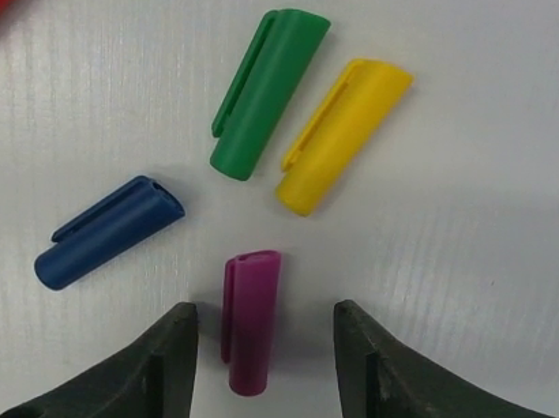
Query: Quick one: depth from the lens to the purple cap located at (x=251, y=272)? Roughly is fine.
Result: about 0.14 m
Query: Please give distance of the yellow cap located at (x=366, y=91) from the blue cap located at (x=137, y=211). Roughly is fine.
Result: about 0.06 m
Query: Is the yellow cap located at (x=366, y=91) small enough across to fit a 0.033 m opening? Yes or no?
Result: yes
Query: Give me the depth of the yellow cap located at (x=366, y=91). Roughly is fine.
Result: about 0.12 m
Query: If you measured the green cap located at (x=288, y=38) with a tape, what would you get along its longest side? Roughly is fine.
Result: about 0.04 m
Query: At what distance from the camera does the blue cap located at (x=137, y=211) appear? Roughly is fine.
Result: about 0.13 m
